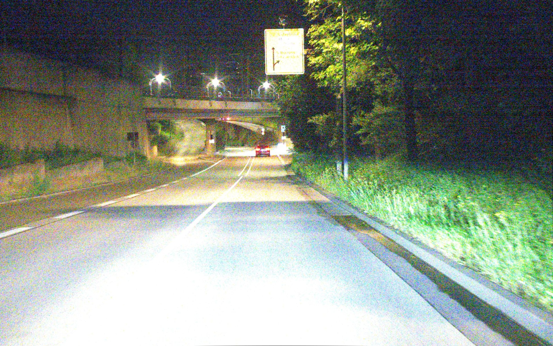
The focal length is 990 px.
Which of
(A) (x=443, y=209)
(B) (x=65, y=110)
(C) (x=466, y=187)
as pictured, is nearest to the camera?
(A) (x=443, y=209)

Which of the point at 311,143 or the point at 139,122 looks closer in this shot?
the point at 311,143

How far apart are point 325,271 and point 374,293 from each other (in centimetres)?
211

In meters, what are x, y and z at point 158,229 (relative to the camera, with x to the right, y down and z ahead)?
(-2.38, 1.23, 20.20)

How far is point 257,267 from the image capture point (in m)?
13.5

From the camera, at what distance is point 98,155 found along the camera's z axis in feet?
188

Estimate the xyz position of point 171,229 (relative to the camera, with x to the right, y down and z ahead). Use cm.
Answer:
(-211, 123, 2017)

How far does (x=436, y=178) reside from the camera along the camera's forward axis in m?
25.4

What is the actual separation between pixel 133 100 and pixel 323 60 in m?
30.1

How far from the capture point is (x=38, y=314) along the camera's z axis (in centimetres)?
947

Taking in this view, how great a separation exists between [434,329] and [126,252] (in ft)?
25.1

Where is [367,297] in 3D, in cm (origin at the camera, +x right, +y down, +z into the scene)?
(101, 138, 1072)

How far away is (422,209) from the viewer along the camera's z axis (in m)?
18.8

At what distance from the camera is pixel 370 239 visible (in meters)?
17.9

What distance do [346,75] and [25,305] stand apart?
33.3 meters

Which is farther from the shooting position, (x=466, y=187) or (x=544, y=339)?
(x=466, y=187)

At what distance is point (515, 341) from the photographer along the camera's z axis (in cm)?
827

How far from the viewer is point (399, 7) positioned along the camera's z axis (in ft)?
54.8

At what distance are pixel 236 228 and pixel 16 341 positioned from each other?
1217cm

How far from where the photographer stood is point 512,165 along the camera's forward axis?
21689mm

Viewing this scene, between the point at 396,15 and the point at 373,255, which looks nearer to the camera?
the point at 373,255

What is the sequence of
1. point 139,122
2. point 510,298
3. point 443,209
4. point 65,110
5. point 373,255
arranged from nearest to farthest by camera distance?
point 510,298 < point 373,255 < point 443,209 < point 65,110 < point 139,122

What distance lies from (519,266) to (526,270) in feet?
0.72
